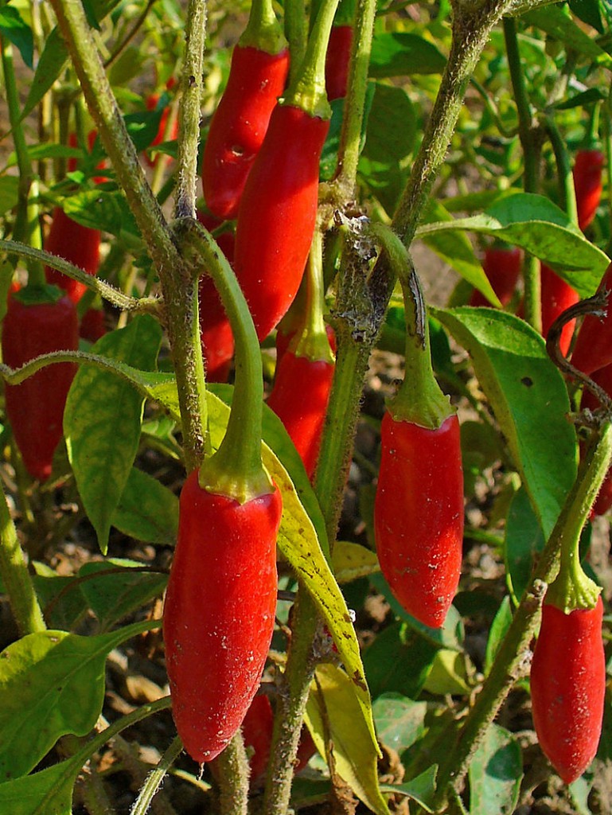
What's the end-to-end length of the green pepper stem located at 249,377, in millimeters?

64 millimetres

For my lab report, what is the width of the ripe red chili located at 217,612, in millimeters?

25 millimetres

Which is nearest the camera out of the ripe red chili located at 217,612 and the plant stem located at 531,166?

the ripe red chili

How wide is the green leaf located at 107,422, for grasping purposes, in millimeters?

22 millimetres

Looking at this photo, is the green leaf located at 107,422 or the green pepper stem located at 249,377 farther from where the picture was taken?

the green leaf

